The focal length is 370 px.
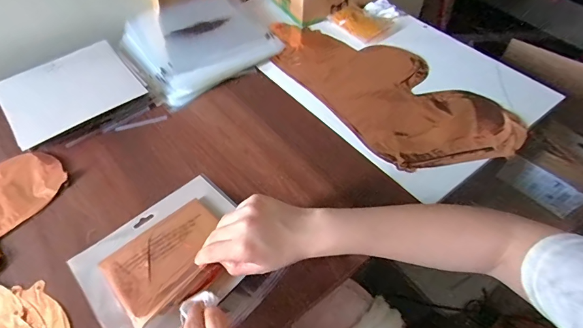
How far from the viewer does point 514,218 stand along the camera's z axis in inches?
15.11

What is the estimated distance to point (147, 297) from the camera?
37.1 centimetres

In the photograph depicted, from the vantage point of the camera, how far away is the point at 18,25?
584 mm

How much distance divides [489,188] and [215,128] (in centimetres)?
56.7

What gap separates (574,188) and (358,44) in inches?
17.84

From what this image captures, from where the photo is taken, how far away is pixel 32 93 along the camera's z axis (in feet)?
1.822

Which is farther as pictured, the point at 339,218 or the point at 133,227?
the point at 133,227

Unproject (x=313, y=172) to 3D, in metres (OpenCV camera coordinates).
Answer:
(0.030, 0.012, 0.524)

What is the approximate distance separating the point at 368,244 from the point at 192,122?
1.113ft

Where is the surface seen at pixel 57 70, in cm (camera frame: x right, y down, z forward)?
(-39.4, -15.7, 59.3)

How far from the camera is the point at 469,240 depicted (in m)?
0.374

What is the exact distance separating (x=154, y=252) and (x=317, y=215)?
19.6 cm

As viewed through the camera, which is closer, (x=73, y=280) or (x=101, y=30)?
(x=73, y=280)

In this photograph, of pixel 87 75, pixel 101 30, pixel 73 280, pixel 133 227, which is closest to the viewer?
pixel 73 280

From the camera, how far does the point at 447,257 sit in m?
0.381

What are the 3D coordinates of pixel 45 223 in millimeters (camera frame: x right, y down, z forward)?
(-320, 77, 455)

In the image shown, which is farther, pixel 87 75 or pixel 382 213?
pixel 87 75

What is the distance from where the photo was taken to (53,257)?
427 mm

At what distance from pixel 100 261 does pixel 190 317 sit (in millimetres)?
172

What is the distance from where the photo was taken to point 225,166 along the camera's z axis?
522mm

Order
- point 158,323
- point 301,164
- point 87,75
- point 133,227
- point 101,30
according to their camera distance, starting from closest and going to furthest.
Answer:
point 158,323 → point 133,227 → point 301,164 → point 87,75 → point 101,30

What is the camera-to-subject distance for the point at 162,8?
0.701 metres
